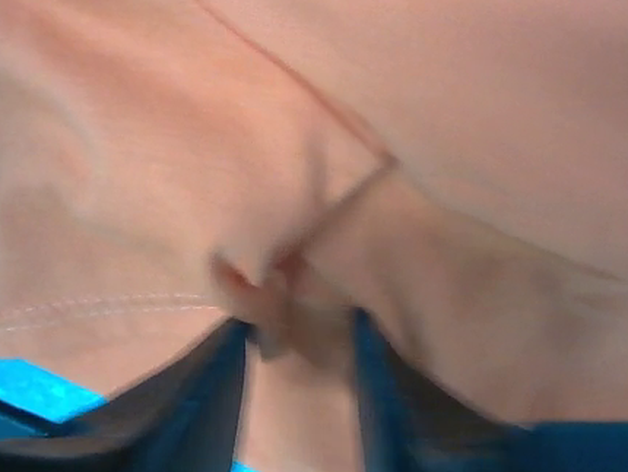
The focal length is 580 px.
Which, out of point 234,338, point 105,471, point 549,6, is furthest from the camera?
point 234,338

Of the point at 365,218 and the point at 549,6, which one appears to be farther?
the point at 365,218

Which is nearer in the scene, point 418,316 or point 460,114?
point 460,114

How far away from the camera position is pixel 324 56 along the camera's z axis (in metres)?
0.125

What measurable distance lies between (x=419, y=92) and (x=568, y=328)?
0.067m

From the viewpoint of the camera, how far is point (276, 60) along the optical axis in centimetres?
13.2

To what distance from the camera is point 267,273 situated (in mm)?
146

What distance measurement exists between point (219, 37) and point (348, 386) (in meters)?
0.098

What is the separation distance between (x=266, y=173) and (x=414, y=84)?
39 mm

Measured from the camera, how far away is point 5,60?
0.461 feet

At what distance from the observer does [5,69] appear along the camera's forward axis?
0.142 metres

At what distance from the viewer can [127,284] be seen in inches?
6.43

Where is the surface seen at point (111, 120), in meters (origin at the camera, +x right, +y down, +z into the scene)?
(-0.048, -0.027, 0.138)

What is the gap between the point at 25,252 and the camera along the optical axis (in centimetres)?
16.6

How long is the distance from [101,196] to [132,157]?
1.6 cm

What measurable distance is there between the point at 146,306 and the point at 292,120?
7.1cm

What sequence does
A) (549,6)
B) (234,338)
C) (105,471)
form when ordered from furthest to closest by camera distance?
(234,338) → (549,6) → (105,471)

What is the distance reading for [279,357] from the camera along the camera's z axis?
162 millimetres

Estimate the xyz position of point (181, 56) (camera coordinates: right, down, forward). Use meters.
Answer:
(-0.031, -0.042, 0.134)

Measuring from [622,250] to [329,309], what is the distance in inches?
2.75

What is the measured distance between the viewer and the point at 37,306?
0.571ft

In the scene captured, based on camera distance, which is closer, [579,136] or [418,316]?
[579,136]

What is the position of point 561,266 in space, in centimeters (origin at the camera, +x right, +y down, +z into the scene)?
(5.7, 0.7, 13.2)
